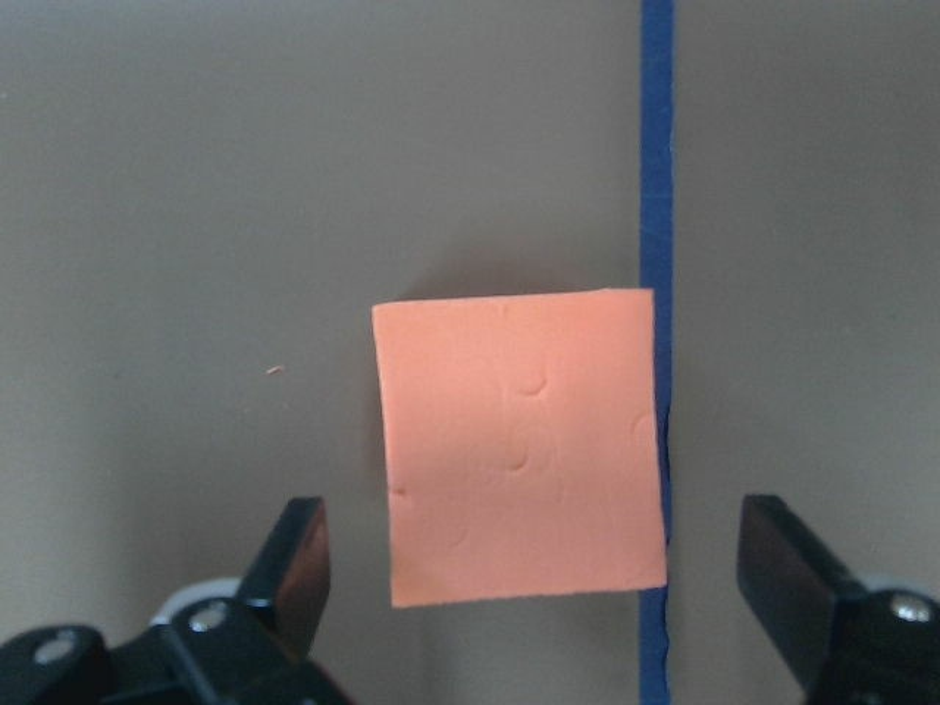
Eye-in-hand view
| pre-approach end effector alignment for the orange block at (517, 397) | 0.4 centimetres to the left, 3.2 centimetres up |
